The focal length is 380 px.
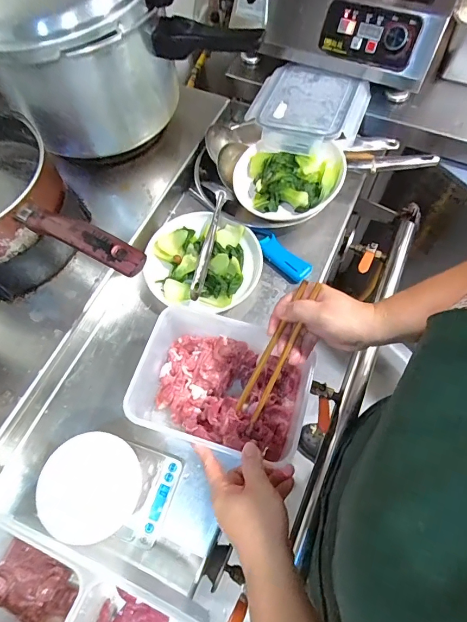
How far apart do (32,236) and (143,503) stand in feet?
1.226

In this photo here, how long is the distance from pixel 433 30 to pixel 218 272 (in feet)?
1.768

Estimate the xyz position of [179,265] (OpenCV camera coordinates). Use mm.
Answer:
(-84, -72, 592)

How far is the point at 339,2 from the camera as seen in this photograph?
64.0cm

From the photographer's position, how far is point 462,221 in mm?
804

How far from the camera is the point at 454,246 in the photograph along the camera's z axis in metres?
0.852

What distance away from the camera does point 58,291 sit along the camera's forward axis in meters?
0.661

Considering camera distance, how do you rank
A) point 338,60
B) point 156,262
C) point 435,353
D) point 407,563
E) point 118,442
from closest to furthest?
1. point 407,563
2. point 435,353
3. point 118,442
4. point 156,262
5. point 338,60

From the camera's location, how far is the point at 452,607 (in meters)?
0.144

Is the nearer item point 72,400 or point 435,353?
point 435,353

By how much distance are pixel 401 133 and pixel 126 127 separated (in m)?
0.491

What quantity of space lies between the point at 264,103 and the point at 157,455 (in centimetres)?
60.6

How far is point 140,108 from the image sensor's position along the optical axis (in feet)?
1.998

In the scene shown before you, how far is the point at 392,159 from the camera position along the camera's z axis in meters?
0.634

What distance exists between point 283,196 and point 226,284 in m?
0.182

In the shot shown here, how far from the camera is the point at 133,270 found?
1.344 ft

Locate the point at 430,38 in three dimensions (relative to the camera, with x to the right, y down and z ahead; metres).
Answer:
(0.330, -0.456, 0.636)

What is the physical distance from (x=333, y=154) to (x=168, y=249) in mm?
317

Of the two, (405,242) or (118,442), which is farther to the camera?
(405,242)

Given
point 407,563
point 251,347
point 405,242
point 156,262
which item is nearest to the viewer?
point 407,563

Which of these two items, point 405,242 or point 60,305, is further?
point 405,242

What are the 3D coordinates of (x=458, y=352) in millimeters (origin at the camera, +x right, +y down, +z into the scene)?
(129, 24, 218)

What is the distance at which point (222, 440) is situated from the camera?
0.453 m
